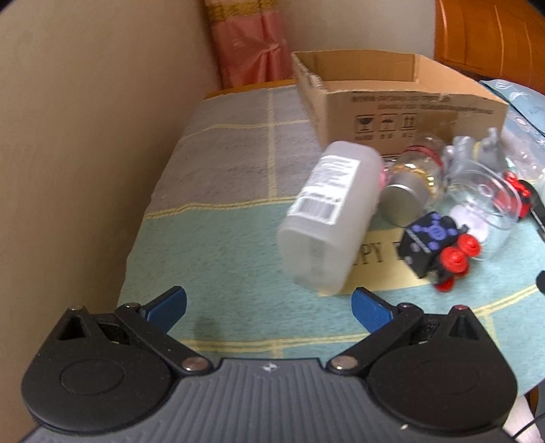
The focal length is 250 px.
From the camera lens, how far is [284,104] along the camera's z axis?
357 mm

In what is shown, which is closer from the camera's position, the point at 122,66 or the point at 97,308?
the point at 97,308

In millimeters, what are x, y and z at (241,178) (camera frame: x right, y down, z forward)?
(-28, -50, 250)

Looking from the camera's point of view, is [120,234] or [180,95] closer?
[120,234]

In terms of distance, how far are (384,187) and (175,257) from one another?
0.566ft

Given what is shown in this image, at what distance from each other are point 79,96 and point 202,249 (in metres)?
0.237

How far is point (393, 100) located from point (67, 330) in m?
0.271

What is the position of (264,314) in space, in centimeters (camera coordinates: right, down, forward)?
(-0.3, 5.6, 15.8)

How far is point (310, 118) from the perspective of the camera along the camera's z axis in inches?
11.49

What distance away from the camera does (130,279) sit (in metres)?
0.190

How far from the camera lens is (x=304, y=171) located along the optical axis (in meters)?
0.244

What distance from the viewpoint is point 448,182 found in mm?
203

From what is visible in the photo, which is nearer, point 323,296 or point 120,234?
point 323,296

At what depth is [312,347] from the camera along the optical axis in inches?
5.46

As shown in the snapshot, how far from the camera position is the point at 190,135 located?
33.0 cm

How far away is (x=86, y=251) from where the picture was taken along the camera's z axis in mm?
228

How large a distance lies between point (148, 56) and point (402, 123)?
1.359 feet

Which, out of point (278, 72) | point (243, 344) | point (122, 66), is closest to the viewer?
point (243, 344)

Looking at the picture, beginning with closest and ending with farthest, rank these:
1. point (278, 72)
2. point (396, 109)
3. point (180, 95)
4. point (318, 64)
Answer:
point (396, 109), point (318, 64), point (180, 95), point (278, 72)

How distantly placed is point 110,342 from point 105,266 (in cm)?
24.6

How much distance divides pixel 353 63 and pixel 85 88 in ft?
1.373

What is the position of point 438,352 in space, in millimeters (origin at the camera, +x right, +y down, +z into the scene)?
(47, 34, 53)

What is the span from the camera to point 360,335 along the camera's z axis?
0.138 meters
